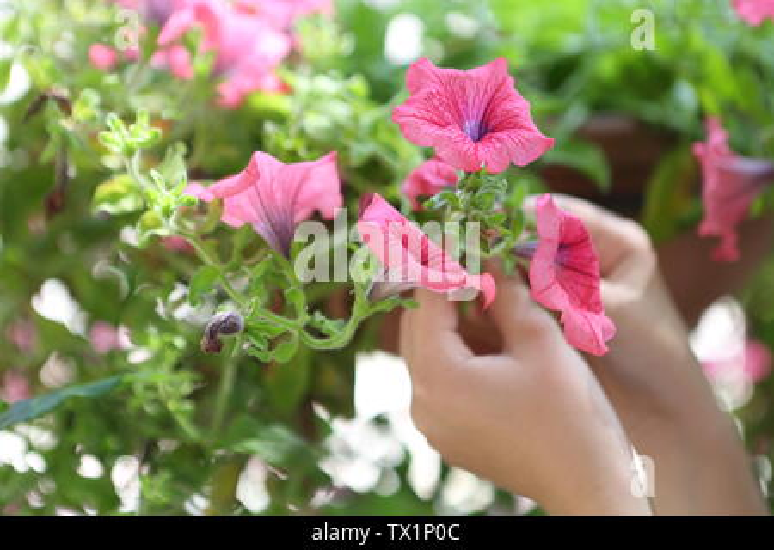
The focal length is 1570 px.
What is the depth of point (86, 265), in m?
0.841
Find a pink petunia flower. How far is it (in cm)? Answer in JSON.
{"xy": [570, 277], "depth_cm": 61.5}
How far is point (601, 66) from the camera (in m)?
0.916
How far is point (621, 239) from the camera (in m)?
0.735
